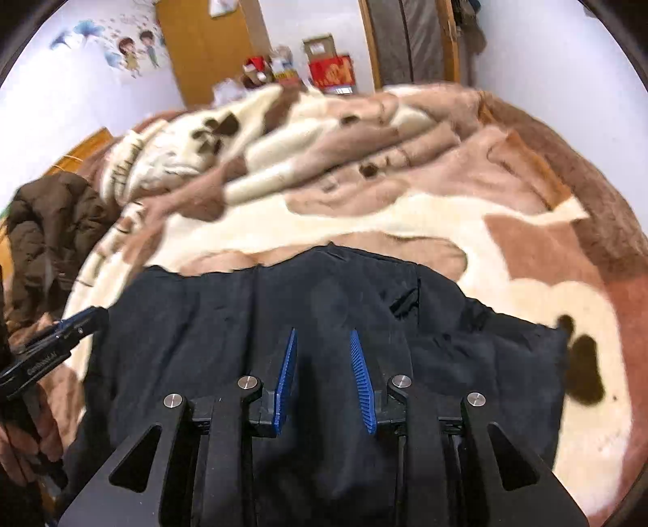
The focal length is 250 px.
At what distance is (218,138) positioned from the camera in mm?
455

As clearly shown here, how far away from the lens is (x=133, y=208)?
1.586 ft

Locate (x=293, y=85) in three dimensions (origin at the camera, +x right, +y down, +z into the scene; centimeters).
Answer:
(-7.7, -48.2, 50.9)

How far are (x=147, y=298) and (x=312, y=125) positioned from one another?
384 millimetres

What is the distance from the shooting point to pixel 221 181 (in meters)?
0.441

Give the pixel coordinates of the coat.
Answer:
(344, 307)

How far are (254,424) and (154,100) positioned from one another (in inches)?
92.94

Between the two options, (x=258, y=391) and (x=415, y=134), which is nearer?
(x=258, y=391)

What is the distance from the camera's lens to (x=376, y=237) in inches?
11.50

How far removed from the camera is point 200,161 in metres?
0.466

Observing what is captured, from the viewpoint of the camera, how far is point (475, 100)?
431 mm

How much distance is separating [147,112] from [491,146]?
7.236 feet

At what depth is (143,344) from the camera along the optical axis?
0.157 m

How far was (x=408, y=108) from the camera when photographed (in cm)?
36.9

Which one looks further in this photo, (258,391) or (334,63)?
(334,63)

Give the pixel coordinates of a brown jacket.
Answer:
[53, 235]

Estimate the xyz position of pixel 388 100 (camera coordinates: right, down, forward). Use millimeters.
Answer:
(126, -327, 380)

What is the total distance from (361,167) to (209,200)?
28.1 centimetres
